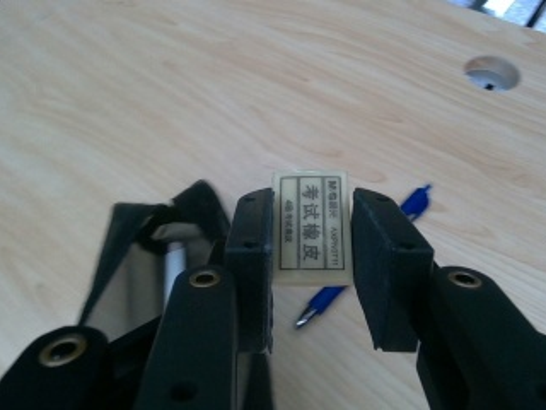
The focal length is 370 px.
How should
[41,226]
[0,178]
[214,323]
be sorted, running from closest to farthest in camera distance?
[214,323], [41,226], [0,178]

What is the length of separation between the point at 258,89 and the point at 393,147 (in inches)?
5.47

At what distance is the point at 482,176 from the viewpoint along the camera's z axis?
0.954ft

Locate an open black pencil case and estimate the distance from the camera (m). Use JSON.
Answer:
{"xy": [139, 260], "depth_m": 0.270}

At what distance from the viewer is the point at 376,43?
1.250 ft

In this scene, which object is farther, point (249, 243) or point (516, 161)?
point (516, 161)

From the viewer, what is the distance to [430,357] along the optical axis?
0.070 metres

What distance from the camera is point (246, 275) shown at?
0.079 meters

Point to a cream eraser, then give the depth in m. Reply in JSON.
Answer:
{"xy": [313, 236], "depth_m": 0.111}

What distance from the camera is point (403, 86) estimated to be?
34.7cm

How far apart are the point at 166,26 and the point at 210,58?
8.2cm

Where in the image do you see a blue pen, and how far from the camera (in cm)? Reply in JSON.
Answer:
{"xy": [415, 202], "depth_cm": 27.2}

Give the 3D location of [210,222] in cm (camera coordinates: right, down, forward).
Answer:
(-3.6, 1.0, 21.3)

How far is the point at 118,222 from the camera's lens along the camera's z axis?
0.217 metres

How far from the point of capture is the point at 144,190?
11.98 inches

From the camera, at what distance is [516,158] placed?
29.8 cm

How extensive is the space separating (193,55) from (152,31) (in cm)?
6.9

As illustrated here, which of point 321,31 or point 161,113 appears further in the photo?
point 321,31

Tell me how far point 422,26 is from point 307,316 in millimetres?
332

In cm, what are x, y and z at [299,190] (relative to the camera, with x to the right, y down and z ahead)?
(0.9, -0.5, 12.3)
